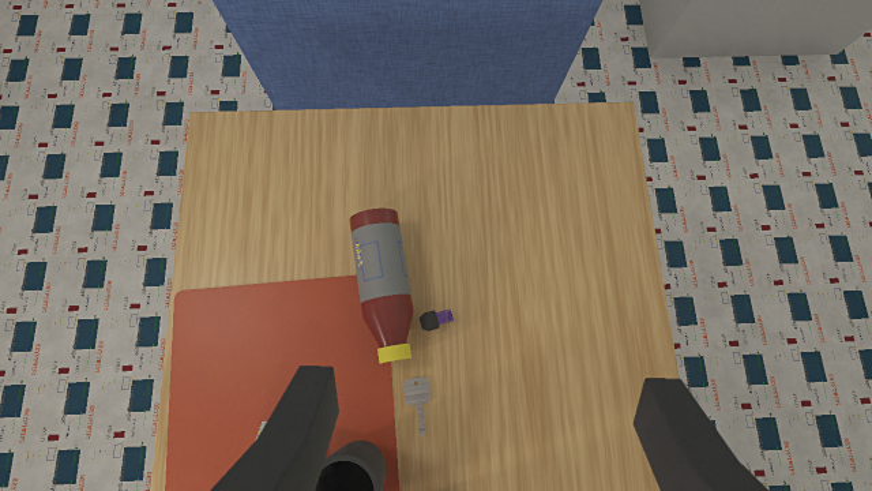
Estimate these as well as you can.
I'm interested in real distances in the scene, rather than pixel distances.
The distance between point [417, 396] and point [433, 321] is 2.9 in.
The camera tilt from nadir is 15°.
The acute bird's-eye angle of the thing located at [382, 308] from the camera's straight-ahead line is 15°.
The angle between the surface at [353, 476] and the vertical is 90°.
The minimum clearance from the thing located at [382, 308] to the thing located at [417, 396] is 0.8 in.
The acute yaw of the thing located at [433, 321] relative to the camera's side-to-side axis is 16°.
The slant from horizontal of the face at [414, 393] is 0°.
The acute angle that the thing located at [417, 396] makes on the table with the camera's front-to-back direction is 13°.
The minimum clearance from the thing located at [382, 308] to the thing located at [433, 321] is 0.3 in.
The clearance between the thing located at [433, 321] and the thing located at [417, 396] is 1.7 in.
